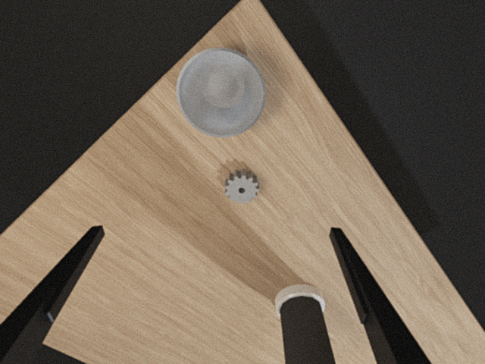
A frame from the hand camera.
Input: Of the bowl at pixel (x=220, y=93) and the gear at pixel (x=241, y=186), which is a longer way from the camera?
Output: The gear
Input: I need to know: is point (x=417, y=105) over 60 centimeters from the camera? (yes/no)
Output: Yes
Input: Camera-to-point (x=1, y=196) range in cm?
Output: Approx. 121.0 centimeters
Input: What's the distance from my viewpoint to point (x=52, y=199) in cm?
Output: Approx. 43.1 centimeters
Input: ok so point (x=283, y=324) and point (x=381, y=89), which one is further away from the camera in this shot
Output: Point (x=381, y=89)
Input: Quick one: point (x=83, y=61) or point (x=34, y=216), which is farther out from the camera?
Output: Point (x=83, y=61)
Input: Between the bowl at pixel (x=220, y=93) and the gear at pixel (x=241, y=186), what's the distance in cm?
Output: Approx. 12.5 centimeters
